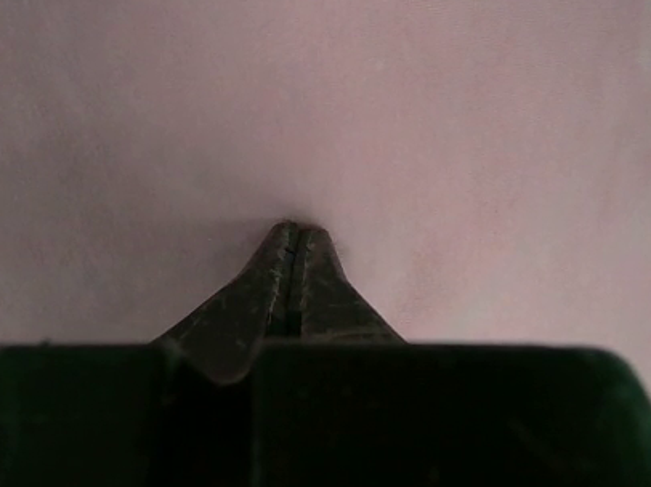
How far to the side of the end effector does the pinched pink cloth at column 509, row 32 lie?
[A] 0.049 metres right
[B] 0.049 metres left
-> [A] 0.049 metres right
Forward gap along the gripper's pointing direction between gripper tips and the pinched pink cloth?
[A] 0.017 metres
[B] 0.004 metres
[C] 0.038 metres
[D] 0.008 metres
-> [C] 0.038 metres
